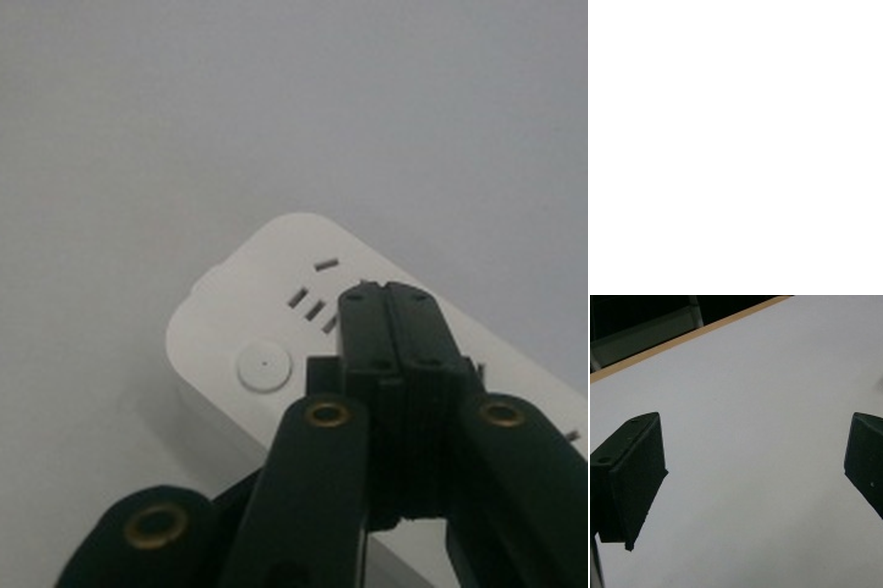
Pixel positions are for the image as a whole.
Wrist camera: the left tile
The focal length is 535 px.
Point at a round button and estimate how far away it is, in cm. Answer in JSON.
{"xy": [265, 365], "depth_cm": 14.6}
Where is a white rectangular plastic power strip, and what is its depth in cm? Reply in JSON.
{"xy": [298, 332], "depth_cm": 15.3}
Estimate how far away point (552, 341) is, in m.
0.196
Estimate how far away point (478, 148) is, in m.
0.236
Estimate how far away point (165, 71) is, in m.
0.236
